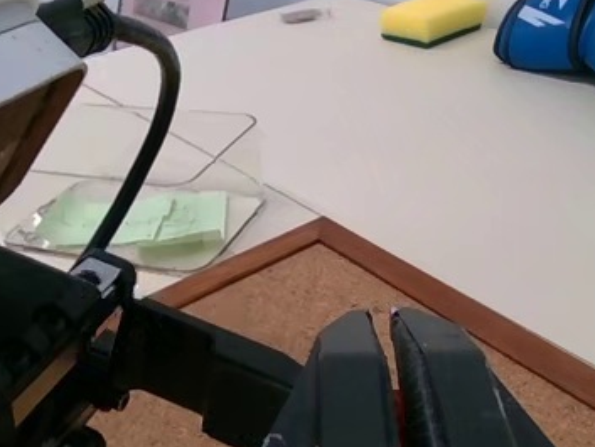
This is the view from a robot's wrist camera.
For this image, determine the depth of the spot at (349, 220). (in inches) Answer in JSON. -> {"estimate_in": 15.9}
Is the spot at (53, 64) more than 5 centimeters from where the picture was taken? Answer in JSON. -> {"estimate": true}
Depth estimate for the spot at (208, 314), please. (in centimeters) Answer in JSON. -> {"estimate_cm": 31.2}
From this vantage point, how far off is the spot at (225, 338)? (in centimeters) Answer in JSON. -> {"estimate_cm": 14.9}
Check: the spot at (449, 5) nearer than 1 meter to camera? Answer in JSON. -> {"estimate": true}
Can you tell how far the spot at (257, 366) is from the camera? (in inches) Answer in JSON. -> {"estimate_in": 5.6}
